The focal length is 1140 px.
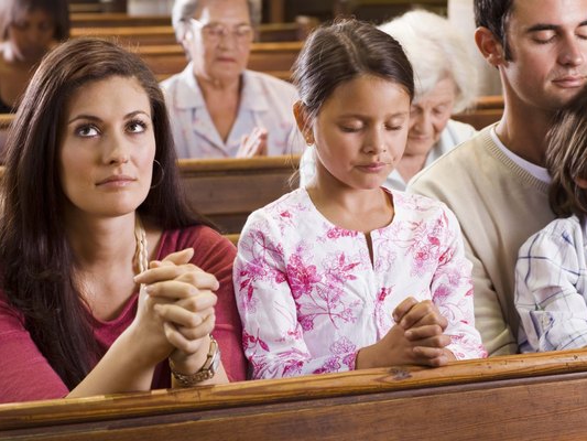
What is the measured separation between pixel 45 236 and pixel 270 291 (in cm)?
42

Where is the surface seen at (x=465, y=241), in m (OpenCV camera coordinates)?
(0.38, 0.05, 2.51)

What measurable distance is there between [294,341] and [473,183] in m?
0.75

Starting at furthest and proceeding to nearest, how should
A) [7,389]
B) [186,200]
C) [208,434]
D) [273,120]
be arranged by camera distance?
[273,120] > [186,200] > [7,389] > [208,434]

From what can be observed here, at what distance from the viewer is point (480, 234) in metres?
2.50

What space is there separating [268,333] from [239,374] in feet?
0.32

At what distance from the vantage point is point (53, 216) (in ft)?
6.79

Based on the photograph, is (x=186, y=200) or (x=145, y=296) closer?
(x=145, y=296)

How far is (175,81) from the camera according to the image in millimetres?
4408

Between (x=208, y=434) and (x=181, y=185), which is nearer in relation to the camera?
(x=208, y=434)

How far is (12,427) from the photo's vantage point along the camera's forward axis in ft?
5.02

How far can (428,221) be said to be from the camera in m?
2.19

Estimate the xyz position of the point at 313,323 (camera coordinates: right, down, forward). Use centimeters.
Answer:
(4, 19, 210)

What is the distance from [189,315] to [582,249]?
1.04 meters

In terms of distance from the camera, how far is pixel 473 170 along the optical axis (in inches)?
103

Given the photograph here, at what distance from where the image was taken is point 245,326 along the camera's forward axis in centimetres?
208

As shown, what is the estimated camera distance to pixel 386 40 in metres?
2.17

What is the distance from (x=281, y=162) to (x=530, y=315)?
1.26 m

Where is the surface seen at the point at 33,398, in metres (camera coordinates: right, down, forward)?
(-0.43, 0.29, 1.89)

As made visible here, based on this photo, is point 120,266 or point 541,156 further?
point 541,156

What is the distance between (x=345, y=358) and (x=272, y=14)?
8559mm

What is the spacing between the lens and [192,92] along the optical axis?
4320mm

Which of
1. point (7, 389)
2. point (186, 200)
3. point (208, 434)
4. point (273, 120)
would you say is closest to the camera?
point (208, 434)
